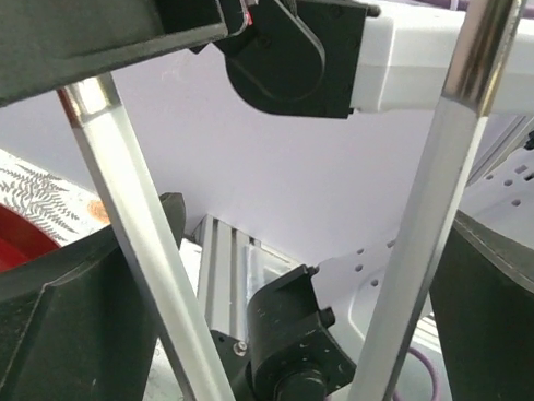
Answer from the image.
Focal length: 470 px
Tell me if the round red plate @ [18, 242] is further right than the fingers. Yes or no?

no

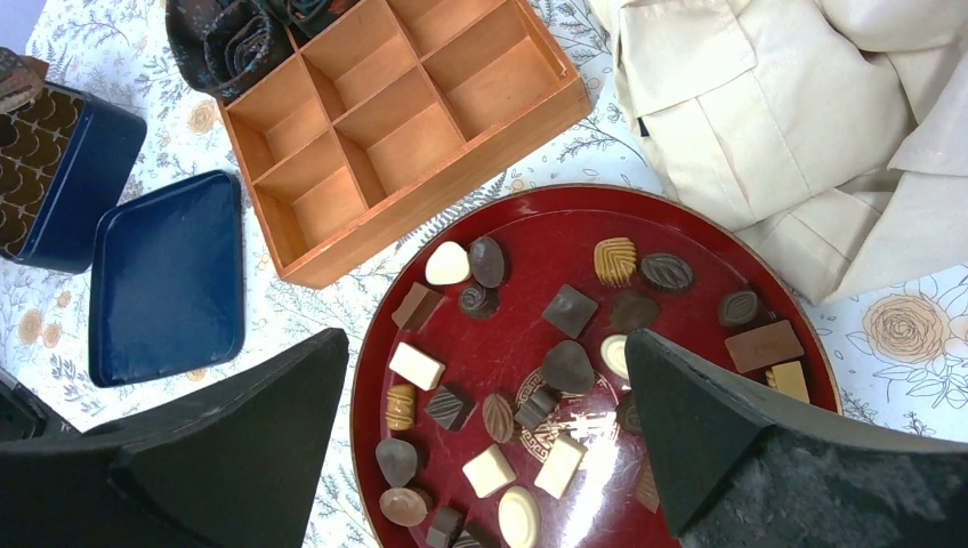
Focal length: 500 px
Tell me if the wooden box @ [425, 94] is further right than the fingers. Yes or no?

no

